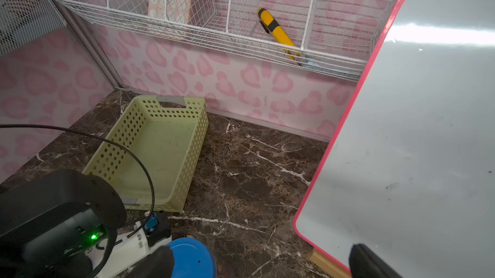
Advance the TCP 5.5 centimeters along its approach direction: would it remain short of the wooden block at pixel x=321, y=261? yes
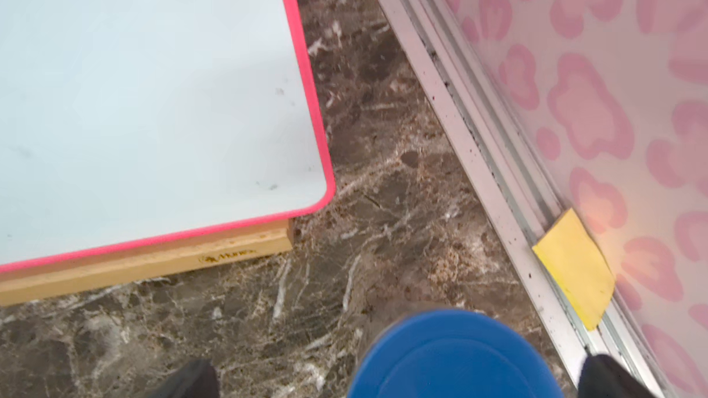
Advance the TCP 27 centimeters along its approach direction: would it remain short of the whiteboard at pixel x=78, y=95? no
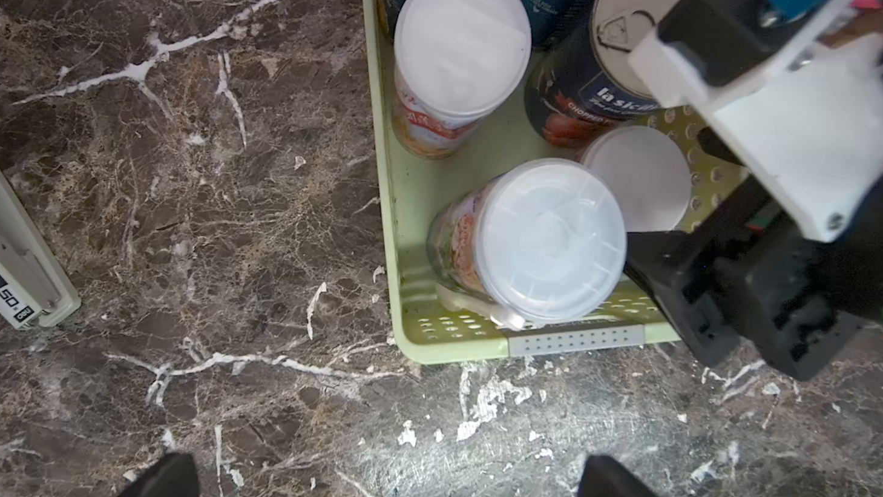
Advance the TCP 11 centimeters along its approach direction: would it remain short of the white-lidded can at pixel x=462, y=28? yes
